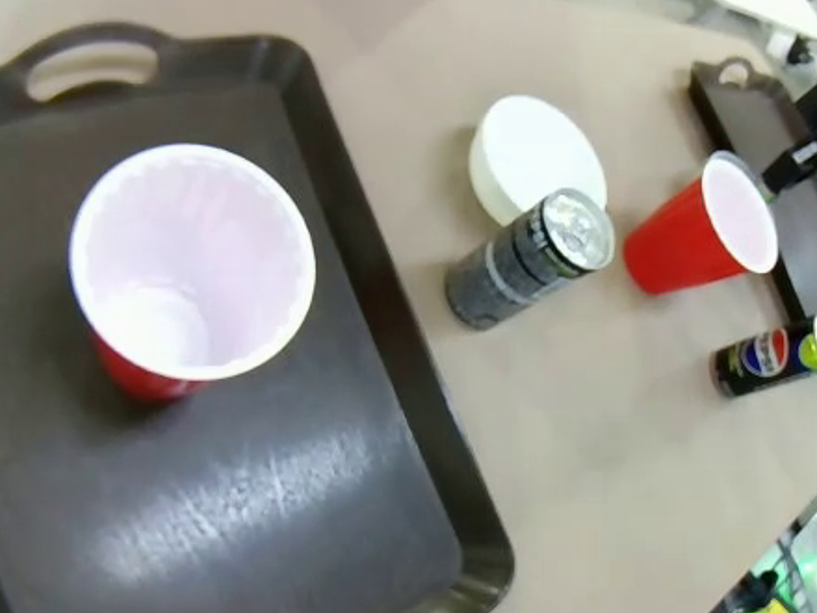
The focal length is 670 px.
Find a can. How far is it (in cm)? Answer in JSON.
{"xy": [563, 240], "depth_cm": 36.2}
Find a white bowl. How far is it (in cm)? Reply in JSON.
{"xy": [531, 153], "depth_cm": 46.1}
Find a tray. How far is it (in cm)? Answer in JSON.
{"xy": [164, 565], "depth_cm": 29.4}
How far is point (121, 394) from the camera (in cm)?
30.1
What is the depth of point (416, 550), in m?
0.385
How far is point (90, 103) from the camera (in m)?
0.315
